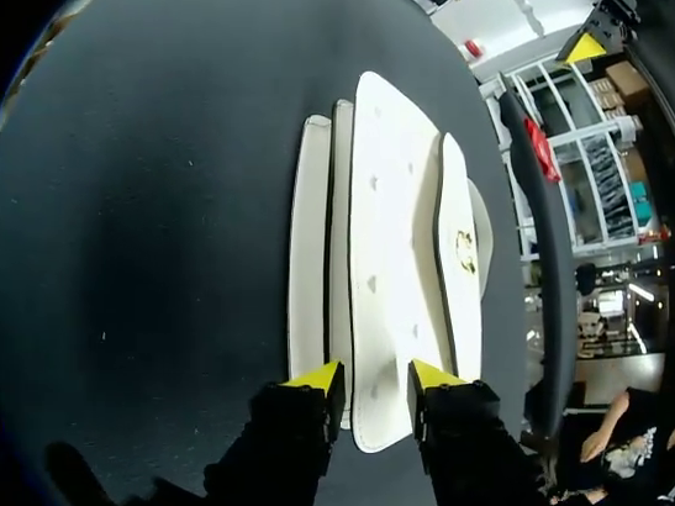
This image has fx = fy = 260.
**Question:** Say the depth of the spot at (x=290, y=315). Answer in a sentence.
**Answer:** Measured from the camera, the spot at (x=290, y=315) is 14.2 cm away.

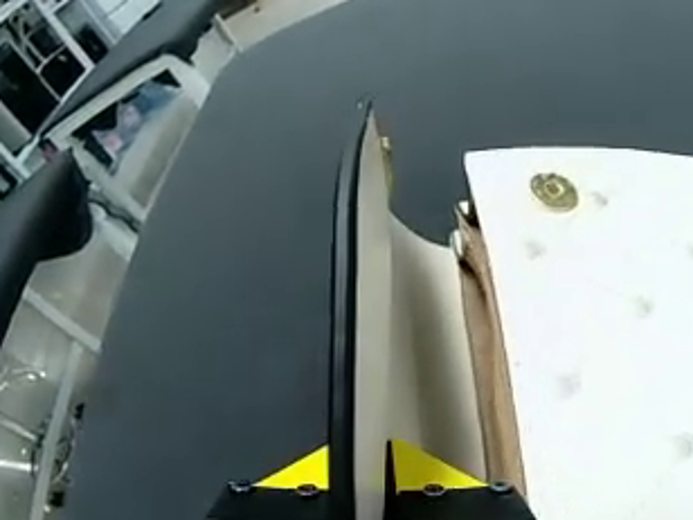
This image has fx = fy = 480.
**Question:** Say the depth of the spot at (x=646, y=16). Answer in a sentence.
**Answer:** Measured from the camera, the spot at (x=646, y=16) is 33.3 cm away.

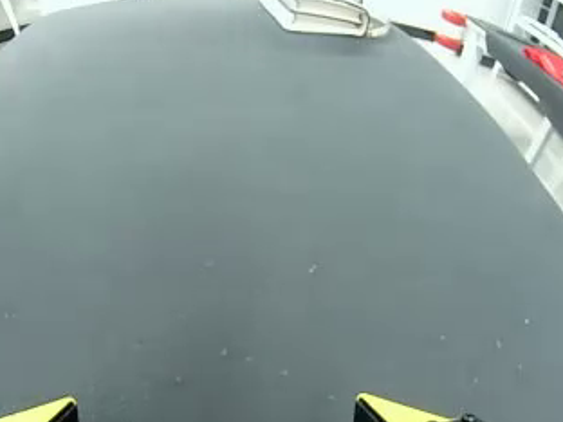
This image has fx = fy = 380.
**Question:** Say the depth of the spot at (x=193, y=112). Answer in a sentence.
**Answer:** Measured from the camera, the spot at (x=193, y=112) is 33.9 cm away.

